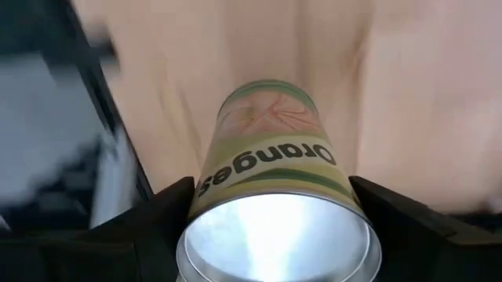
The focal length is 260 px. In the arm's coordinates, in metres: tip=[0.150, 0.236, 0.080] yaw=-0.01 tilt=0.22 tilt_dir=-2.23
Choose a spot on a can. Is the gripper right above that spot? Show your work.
Can: pixel (279, 228)
Spot straight below the gripper: (273, 186)
Offset right in the image ≈ 0.004 m
Offset up in the image ≈ -0.009 m
Image right, in the arm's axes = (cos(yaw), sin(yaw)) = (cos(-0.01), sin(-0.01)) = (1.000, -0.010)
Image up, in the arm's axes = (-sin(yaw), cos(yaw)) = (0.010, 1.000)
Move = offset right × image right + offset up × image up = 0.004 × (1.000, -0.010) + (-0.009) × (0.010, 1.000) = (0.004, -0.009) m
New position = tip + move = (0.150, 0.236) + (0.004, -0.009) = (0.154, 0.227) m
Distance to move = √(0.004² + (-0.009)²) = 0.010 m
Lined up (within 0.02 m)? 0.010 < 0.02, so yes
